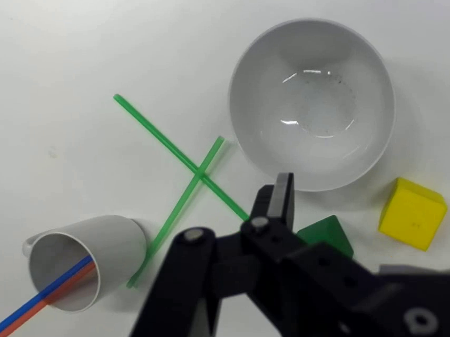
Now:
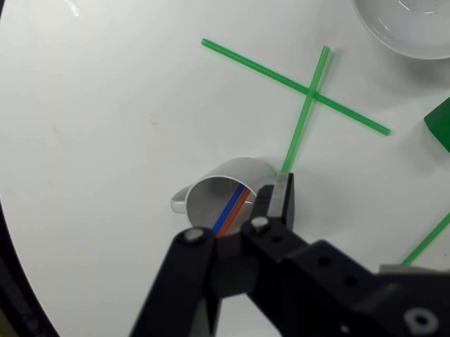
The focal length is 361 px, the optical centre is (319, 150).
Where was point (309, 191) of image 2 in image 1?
hidden
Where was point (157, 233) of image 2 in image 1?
[22, 262]
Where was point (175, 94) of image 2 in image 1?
[77, 135]
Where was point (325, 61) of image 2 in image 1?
[218, 149]
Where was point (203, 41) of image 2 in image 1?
[116, 96]
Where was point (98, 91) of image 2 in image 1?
[9, 110]
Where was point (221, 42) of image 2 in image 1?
[132, 102]
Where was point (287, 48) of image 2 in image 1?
[189, 126]
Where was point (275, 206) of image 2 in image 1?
on the gripper
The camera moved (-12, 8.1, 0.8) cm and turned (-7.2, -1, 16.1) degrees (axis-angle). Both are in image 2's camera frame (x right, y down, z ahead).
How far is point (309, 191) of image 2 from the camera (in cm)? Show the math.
Match in image 1: hidden, so can't triangulate
Depth ≈ 47.6 cm
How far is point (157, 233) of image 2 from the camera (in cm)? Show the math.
Match in image 1: (22, 262)
Lens distortion: small
Corrected for the turn = (22, 262) rotated by (7.2, 1, -16.1) degrees = (79, 285)
Disparity in x = 79 − 157 = -78 px
Pixels from centre = 79 − 319 = -240 px
Depth = (focal length × move right − pixels from centre × move ahead) / disparity = (361 × (-12) − (-240) × 0.8) / (-78) = (-4332 − (-192)) / (-78) = -4140 / (-78) = 53.1 cm
